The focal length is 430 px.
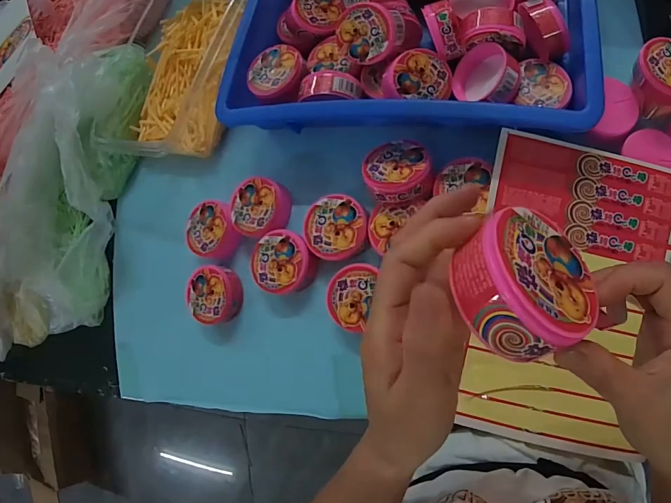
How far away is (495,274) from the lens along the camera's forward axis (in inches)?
5.82

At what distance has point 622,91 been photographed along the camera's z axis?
0.332m

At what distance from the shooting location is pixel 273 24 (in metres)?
0.466

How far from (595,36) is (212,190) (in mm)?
447

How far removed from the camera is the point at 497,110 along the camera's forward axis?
353 millimetres

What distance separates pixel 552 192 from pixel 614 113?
0.107 m

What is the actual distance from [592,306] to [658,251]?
23.2cm

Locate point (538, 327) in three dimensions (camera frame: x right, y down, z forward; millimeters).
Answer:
(73, 27, 143)

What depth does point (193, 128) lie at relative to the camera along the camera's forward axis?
0.499m

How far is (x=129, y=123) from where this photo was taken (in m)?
0.536

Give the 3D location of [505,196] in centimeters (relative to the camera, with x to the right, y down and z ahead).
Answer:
(14.8, -5.1, 36.0)

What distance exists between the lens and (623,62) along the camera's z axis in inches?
13.95

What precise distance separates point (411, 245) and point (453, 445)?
285 millimetres

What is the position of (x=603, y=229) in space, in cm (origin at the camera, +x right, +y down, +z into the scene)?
(23.4, -2.4, 33.0)

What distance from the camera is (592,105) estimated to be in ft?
0.985

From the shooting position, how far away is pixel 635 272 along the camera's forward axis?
6.29 inches
